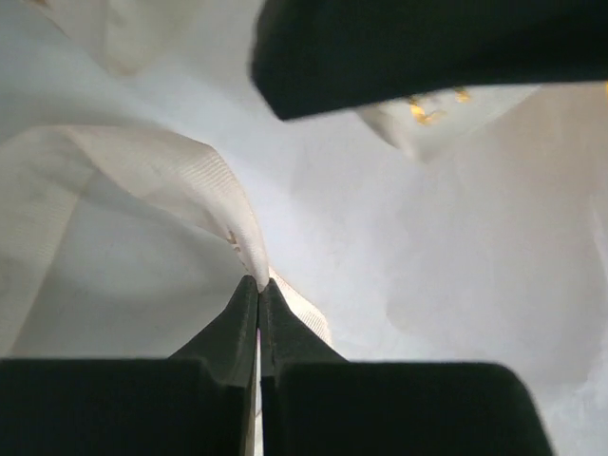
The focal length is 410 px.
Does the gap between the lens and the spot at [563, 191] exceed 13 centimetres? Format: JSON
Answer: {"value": true}
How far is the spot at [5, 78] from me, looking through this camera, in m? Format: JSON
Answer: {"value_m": 0.128}
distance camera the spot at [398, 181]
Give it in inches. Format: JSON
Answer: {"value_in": 7.9}
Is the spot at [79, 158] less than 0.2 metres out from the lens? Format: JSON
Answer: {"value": true}
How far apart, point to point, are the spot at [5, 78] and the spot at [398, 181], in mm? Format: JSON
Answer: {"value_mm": 164}
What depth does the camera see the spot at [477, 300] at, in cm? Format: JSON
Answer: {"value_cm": 23.4}
